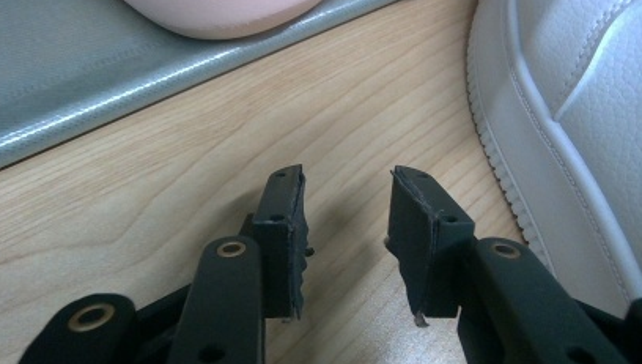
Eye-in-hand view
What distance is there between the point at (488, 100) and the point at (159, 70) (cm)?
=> Straight line: 12.9 cm.
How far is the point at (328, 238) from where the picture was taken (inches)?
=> I'd estimate 4.6 in.
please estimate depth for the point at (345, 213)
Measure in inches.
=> About 4.7 in.
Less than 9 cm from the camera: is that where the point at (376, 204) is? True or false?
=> false
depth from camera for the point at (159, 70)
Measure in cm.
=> Approximately 12.6 cm.
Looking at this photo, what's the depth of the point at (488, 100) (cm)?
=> About 13.9 cm.
